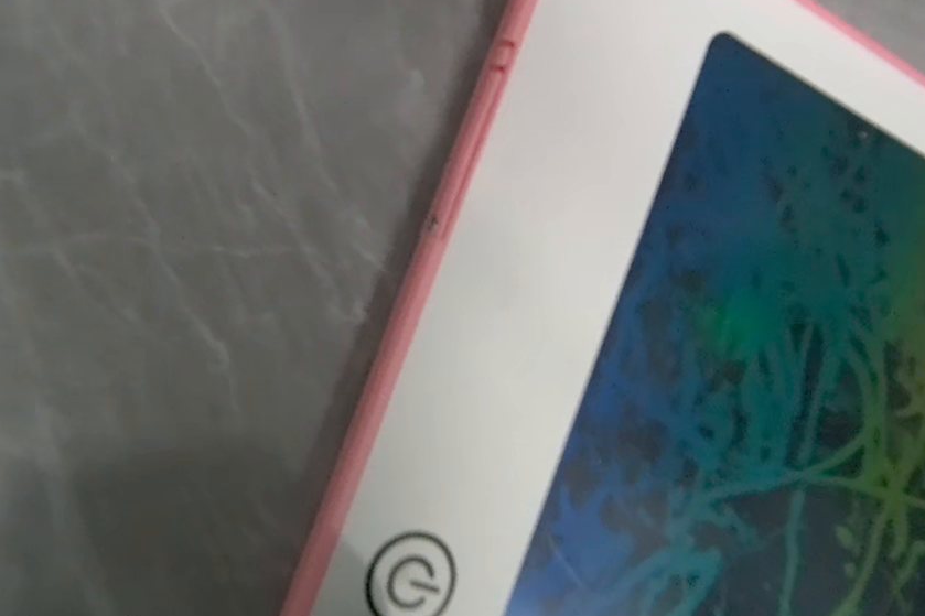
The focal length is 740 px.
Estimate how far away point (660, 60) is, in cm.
10.5
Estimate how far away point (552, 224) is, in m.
0.101
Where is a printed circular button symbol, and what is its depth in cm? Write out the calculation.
Location: (411, 582)
Edges: (366, 582), (455, 582)
Apparent span = 455 - 366 = 89 px
Actual span: about 1.2 cm
Depth = focal length * actual span / apparent span = 740 * 1.2 / 89 = 10.0 cm
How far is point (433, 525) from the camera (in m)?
0.099
